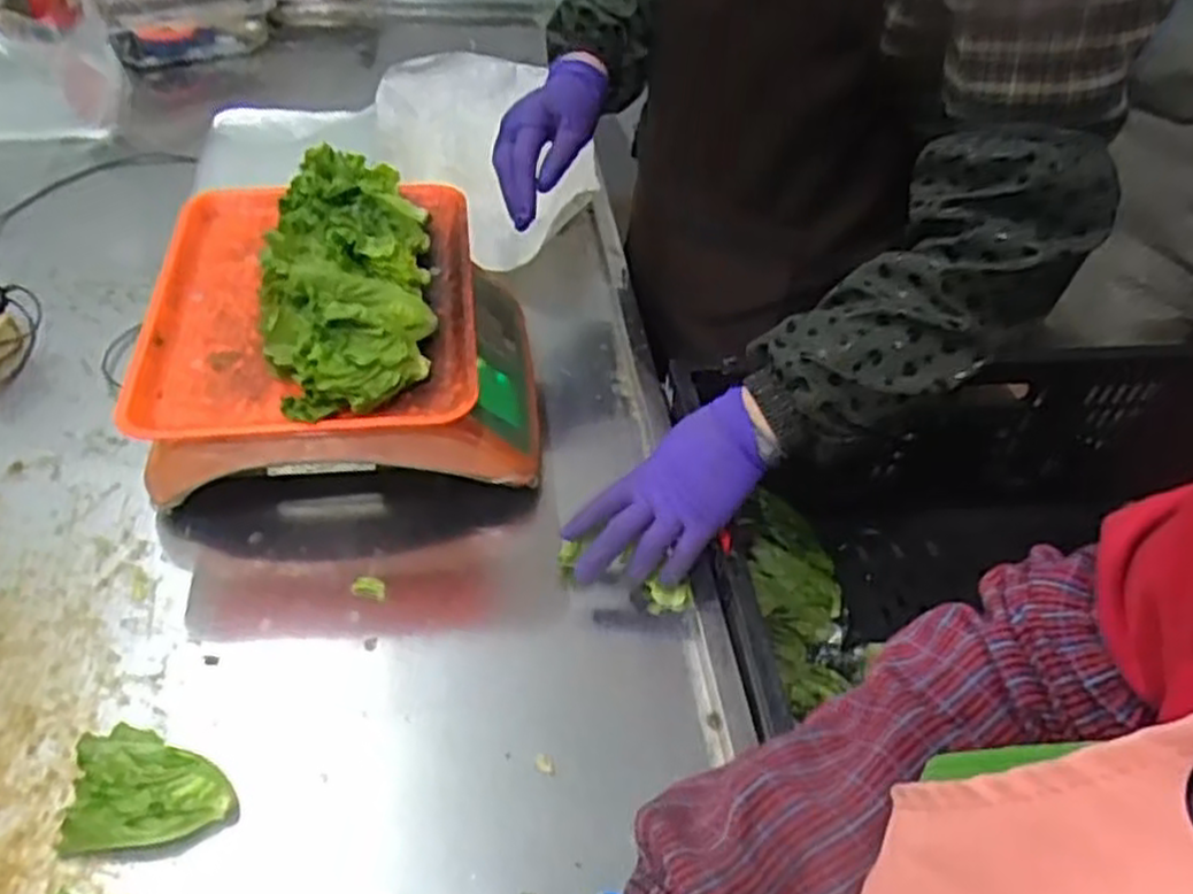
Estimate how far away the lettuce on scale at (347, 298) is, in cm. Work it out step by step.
Endpoints: (324, 142), (344, 413)
Actual span: about 19.8 cm
Span in pixels = sqrt((344 - 324)^2 + (413 - 142)^2) = 272 px
Focal length: about 900 px
Distance from the camera = focal length * actual span / span in pixels = 900 * 19.8 / 272 = 65.5 cm
